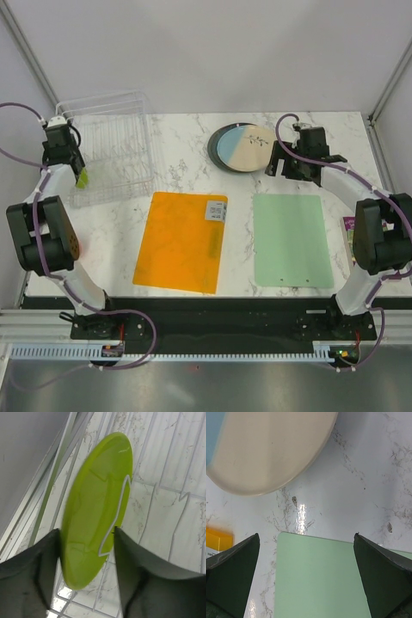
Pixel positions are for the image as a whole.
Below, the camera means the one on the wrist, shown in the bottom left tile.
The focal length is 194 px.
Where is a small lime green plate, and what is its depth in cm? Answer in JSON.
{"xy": [95, 508], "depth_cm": 15.6}
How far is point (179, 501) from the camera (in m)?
0.26
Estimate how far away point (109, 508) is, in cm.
17.6
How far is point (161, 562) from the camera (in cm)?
8.3
